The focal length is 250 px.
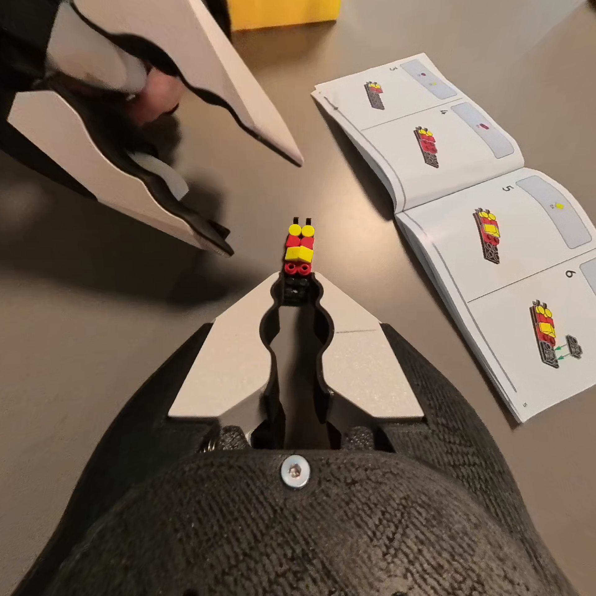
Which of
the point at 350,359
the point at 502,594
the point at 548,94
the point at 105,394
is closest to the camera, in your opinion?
the point at 502,594

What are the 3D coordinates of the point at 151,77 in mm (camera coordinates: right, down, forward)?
(-82, -123, 140)

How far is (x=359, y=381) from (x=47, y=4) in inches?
6.86

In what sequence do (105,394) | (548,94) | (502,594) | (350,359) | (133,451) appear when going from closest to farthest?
(502,594), (133,451), (350,359), (105,394), (548,94)

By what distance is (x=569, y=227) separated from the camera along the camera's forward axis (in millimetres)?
153

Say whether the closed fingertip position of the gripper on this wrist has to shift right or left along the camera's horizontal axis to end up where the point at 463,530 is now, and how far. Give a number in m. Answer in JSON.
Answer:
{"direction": "right", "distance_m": 0.029}

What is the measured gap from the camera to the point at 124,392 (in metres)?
0.137

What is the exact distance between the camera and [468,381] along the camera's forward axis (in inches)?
5.46

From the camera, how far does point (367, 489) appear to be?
0.156 ft

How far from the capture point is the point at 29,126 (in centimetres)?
10.4

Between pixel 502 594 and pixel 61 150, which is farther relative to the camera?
pixel 61 150

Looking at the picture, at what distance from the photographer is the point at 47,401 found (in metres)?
0.136

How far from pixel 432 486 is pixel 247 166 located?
197 millimetres

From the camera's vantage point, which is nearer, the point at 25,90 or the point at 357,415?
the point at 357,415

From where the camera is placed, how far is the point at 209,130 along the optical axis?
191 millimetres

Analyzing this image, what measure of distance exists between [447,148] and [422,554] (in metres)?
0.211

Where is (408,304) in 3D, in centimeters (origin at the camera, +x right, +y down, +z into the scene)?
(6.7, 0.4, 15.1)

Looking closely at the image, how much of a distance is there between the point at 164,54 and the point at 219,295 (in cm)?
10.7

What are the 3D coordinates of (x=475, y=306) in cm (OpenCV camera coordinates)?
(10.2, 0.5, 14.4)

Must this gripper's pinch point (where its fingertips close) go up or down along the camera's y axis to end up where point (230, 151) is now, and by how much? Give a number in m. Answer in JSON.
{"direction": "up", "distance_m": 0.095}

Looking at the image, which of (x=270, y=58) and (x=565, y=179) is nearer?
(x=565, y=179)

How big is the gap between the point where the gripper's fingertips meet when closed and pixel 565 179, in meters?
0.203

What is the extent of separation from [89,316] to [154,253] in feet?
0.173

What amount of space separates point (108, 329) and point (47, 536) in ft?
0.324

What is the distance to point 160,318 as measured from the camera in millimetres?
149

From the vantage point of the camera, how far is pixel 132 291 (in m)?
0.154

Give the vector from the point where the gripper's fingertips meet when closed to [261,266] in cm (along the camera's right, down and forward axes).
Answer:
(-2.3, -0.6, 0.6)
